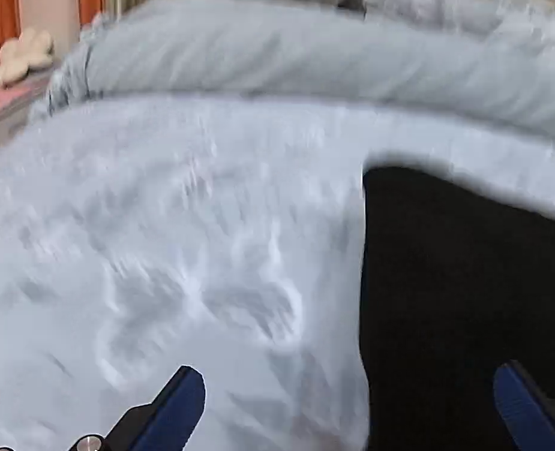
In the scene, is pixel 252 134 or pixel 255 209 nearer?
pixel 255 209

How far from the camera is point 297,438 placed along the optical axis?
0.529 ft

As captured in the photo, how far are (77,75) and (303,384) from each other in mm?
845

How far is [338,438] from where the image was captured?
159mm

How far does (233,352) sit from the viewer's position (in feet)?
0.68

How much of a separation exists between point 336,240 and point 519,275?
147mm

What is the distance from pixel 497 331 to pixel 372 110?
49.8 centimetres

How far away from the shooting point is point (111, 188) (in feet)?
1.27

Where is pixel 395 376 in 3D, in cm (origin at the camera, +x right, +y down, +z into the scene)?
(4.9, 6.5, 14.3)

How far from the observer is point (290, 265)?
26.9 centimetres

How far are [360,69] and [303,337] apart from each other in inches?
20.38

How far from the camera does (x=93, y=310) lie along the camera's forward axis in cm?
23.9

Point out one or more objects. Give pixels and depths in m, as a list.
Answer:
- black pants [530,325]: 0.150 m
- bed [110,259]: 0.284 m

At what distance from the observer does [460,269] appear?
18.5cm

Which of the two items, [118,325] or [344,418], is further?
[118,325]

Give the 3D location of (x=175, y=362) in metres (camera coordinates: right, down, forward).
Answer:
(-0.063, 0.078, 0.203)

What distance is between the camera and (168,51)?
683mm

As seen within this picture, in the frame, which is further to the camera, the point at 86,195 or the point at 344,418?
the point at 86,195
